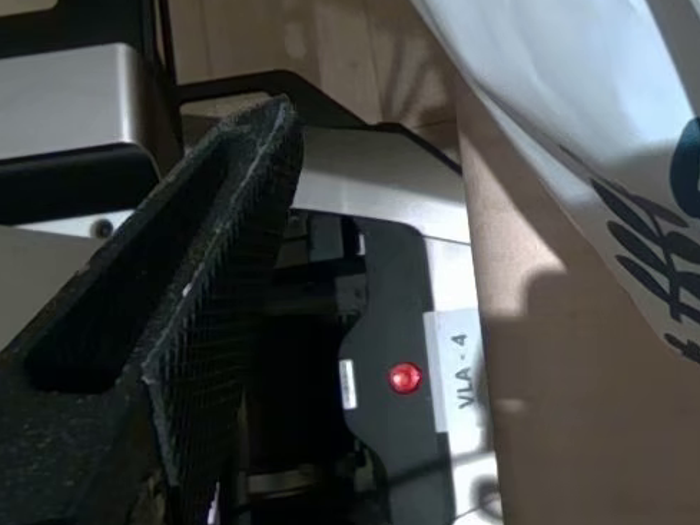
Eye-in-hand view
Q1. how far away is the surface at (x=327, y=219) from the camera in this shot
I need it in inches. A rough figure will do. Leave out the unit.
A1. 34

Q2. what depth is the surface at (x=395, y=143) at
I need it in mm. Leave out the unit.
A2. 848

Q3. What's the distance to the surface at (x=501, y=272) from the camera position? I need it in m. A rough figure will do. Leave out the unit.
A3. 0.29

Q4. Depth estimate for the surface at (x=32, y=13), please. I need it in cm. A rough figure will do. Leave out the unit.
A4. 50

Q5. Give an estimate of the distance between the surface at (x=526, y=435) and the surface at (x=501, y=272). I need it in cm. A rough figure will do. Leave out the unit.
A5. 5

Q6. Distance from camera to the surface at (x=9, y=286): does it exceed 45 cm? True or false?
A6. False.

